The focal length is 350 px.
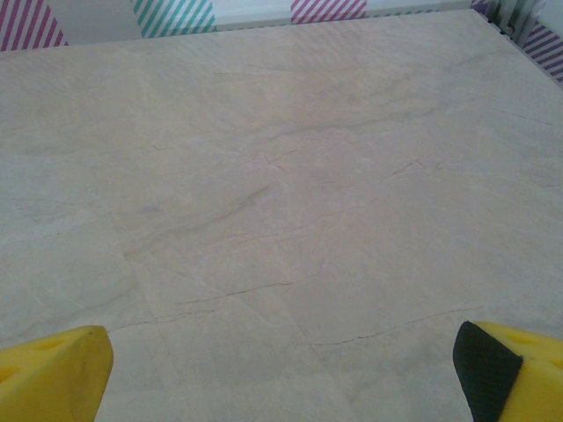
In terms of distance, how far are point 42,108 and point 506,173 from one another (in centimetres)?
36.4

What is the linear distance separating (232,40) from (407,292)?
1.027 ft

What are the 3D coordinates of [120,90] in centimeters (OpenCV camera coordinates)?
(-14.1, -11.0, 31.0)

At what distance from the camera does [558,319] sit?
157mm

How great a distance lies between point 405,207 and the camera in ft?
0.671

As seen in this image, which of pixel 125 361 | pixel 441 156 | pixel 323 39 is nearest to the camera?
pixel 125 361

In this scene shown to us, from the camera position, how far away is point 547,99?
0.867 ft

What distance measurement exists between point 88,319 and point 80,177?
0.366 feet

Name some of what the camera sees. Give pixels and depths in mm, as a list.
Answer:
- plaid wall (176,14): 384 mm

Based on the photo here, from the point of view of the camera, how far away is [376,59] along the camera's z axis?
12.52 inches

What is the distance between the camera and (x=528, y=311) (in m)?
0.161

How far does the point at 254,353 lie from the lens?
0.512 ft

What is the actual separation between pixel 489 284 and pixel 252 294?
4.67 inches

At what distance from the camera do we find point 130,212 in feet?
0.705

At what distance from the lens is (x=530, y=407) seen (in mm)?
67

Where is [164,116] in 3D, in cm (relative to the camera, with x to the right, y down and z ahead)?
(-9.2, -7.8, 27.9)

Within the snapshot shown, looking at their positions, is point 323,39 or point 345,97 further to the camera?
point 323,39

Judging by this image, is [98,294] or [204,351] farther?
[98,294]
